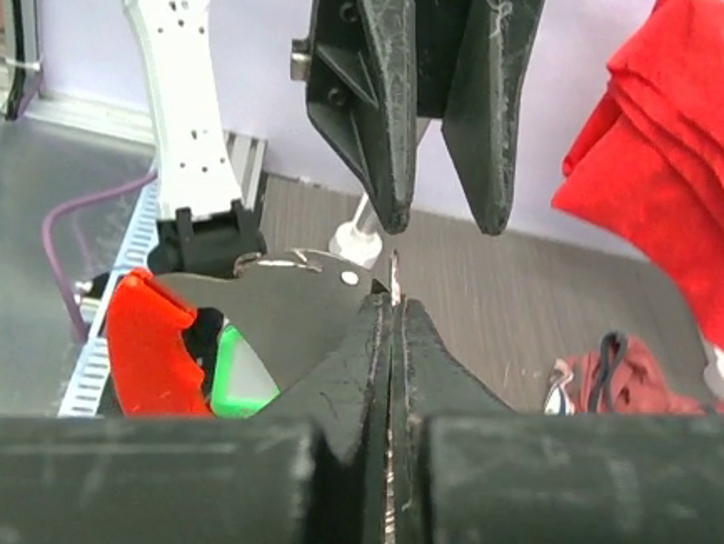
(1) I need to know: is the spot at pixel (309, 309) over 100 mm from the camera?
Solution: yes
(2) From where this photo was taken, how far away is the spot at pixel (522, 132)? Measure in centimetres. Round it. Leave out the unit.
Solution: 87
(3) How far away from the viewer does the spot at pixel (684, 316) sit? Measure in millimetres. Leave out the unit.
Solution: 893
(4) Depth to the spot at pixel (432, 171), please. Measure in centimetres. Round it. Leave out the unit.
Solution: 90
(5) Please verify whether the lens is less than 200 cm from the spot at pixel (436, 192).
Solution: yes
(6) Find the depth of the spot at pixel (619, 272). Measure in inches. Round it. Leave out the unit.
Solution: 36
